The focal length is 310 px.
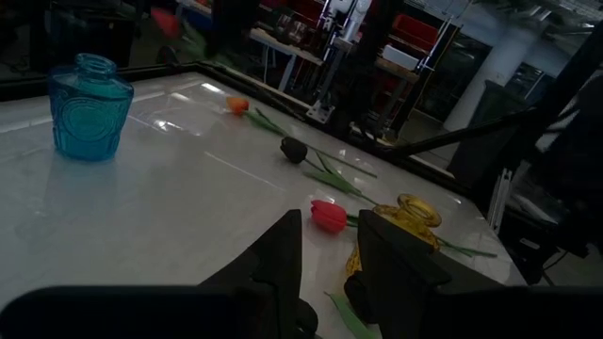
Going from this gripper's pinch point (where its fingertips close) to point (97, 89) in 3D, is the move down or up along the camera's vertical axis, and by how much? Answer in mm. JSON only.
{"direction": "up", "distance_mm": 97}

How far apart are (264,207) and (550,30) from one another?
502.8 cm

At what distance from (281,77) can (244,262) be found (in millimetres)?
3408

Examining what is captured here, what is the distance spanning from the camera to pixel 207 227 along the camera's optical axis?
11.94 inches

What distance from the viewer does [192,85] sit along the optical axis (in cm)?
63.4

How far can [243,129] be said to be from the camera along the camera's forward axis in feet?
1.787

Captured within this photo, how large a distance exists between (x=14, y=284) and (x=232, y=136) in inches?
13.54

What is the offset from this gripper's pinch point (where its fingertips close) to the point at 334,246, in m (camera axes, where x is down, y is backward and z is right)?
(0.068, -0.251, 0.027)

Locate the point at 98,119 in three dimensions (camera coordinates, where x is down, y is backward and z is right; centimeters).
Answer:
(-5.2, -29.3, -19.9)

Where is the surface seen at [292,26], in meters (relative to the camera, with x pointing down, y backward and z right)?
(-1.417, -2.949, -0.108)

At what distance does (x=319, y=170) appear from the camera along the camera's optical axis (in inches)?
20.48

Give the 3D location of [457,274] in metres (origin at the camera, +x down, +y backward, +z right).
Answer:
(0.021, -0.062, 0.032)

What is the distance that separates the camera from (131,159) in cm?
34.5

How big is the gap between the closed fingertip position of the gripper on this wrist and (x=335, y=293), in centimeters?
21.1

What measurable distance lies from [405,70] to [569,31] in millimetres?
2543

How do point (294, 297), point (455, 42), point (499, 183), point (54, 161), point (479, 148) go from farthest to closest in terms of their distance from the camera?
point (455, 42) → point (479, 148) → point (499, 183) → point (54, 161) → point (294, 297)

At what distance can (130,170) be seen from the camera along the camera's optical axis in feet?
1.077

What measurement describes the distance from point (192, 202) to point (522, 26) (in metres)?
4.984

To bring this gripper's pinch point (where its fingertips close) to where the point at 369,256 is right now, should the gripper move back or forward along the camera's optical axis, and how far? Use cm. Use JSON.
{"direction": "back", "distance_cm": 1.8}

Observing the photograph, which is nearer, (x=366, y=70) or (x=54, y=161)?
(x=54, y=161)

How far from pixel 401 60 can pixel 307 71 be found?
947 millimetres

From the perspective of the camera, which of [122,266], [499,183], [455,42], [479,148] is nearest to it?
[122,266]

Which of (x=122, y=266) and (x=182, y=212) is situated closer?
(x=122, y=266)

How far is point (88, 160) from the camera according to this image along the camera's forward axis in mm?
311

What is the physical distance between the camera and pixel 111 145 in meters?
0.320

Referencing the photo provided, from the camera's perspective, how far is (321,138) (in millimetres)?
669

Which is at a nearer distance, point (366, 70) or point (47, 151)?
point (47, 151)
